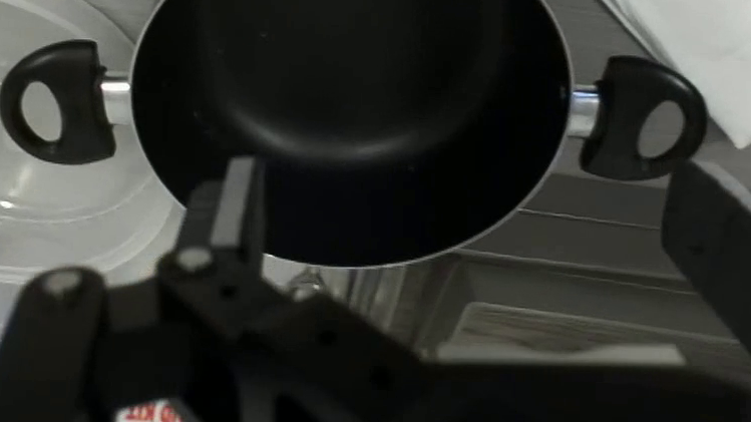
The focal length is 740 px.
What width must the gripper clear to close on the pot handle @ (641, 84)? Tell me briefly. Width-wise, the pot handle @ (641, 84) comes in at 72 millimeters.
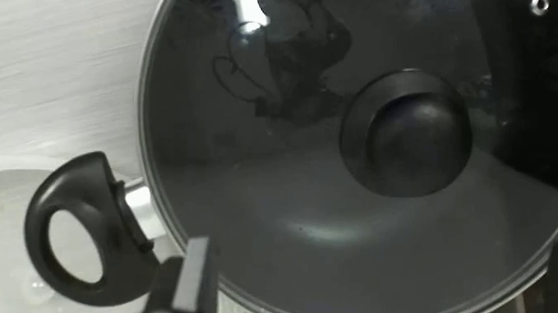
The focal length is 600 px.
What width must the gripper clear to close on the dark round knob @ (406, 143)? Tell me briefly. Width-wise, the dark round knob @ (406, 143) comes in at 56 millimeters.
